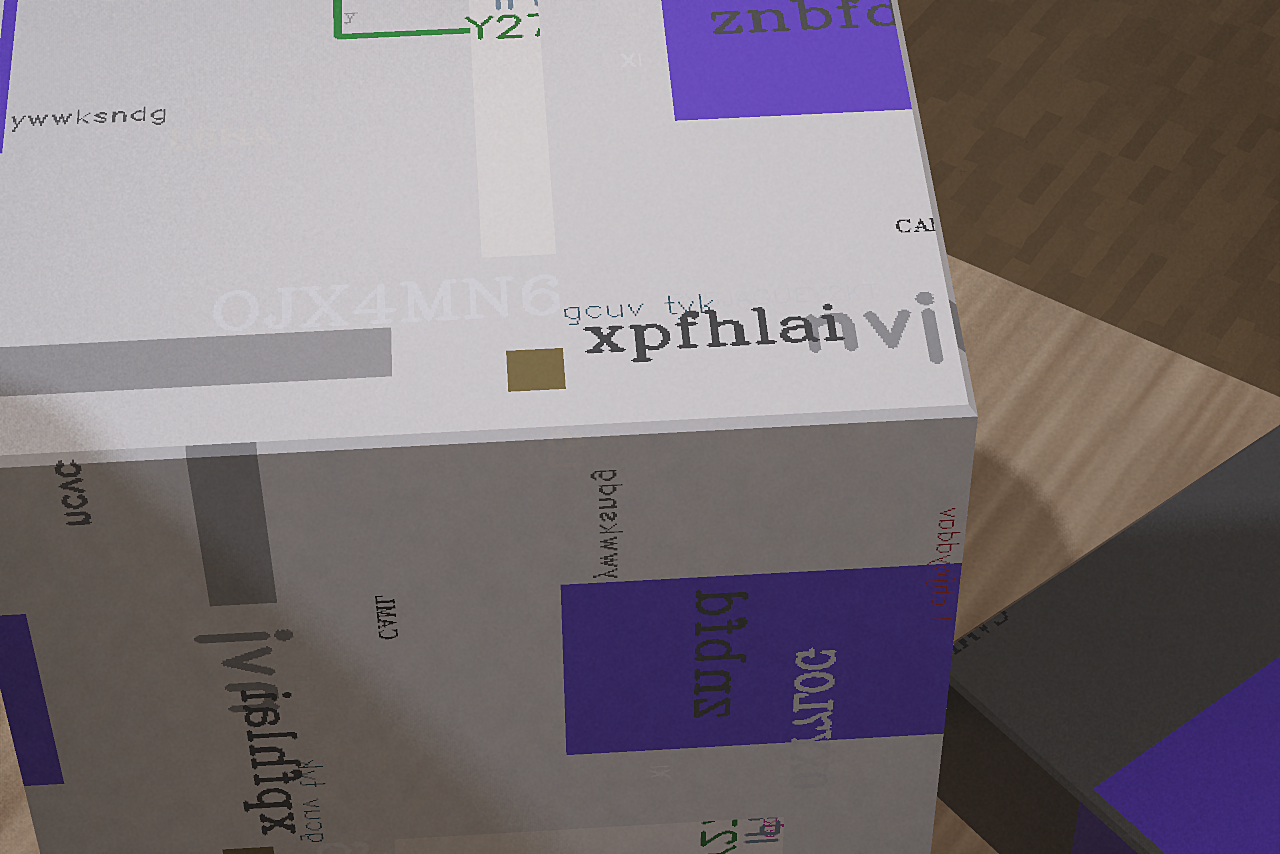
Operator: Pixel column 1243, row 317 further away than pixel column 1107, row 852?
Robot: yes
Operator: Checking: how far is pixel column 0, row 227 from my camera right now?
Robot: roughly 12.1 inches
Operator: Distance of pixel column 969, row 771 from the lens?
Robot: roughly 17.7 inches
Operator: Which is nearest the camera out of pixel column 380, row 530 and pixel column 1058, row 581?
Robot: pixel column 380, row 530
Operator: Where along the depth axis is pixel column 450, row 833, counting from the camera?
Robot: roughly 13.1 inches
